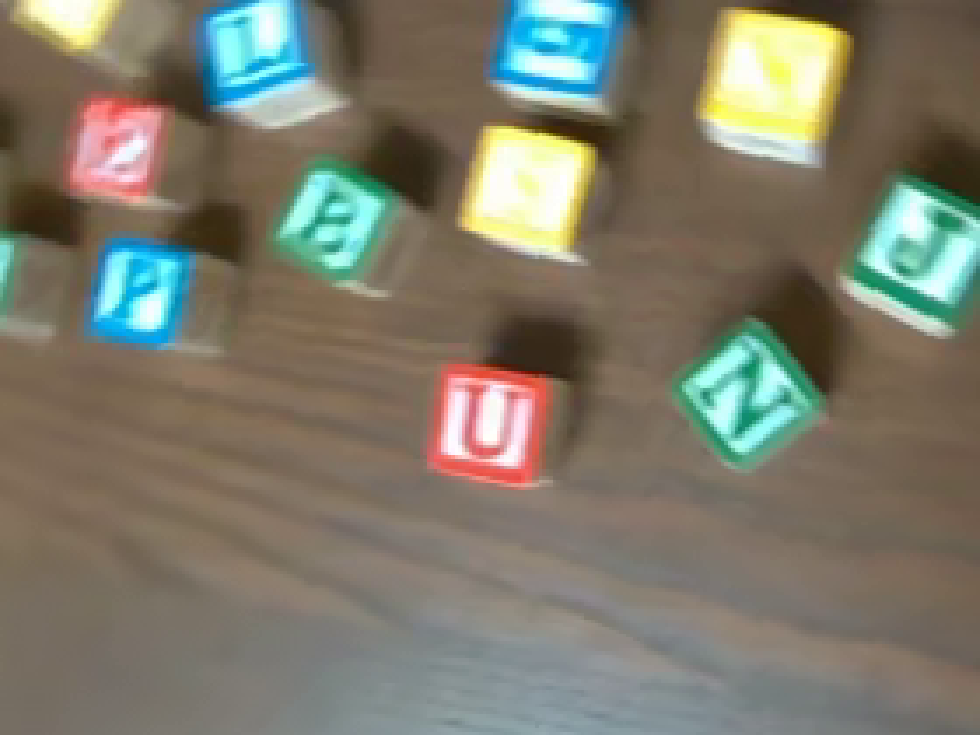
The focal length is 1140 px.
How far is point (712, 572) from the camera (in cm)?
32.7
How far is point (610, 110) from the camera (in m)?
0.33
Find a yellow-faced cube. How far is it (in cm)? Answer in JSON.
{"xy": [775, 57], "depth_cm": 29.6}
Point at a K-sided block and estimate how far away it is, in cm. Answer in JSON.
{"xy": [925, 257], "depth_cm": 28.4}
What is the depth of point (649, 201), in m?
0.34
